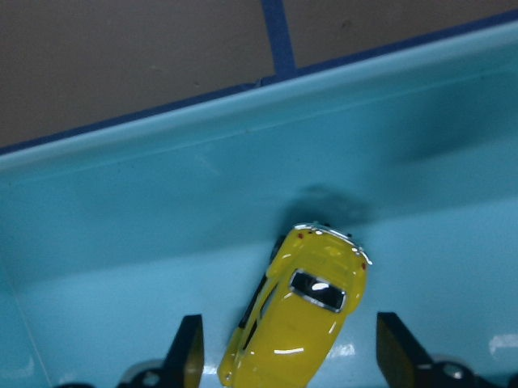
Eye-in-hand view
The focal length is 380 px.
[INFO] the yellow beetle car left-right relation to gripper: right
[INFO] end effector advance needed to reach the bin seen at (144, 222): 2 inches
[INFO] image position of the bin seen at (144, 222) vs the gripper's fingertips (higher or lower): higher
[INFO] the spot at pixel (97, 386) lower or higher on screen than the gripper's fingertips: lower
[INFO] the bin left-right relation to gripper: left
